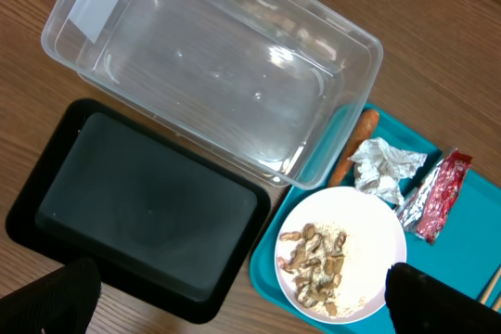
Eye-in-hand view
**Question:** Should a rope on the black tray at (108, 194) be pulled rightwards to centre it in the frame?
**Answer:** yes

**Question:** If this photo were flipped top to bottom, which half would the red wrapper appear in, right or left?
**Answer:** right

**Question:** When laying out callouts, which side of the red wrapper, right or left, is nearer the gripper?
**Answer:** left

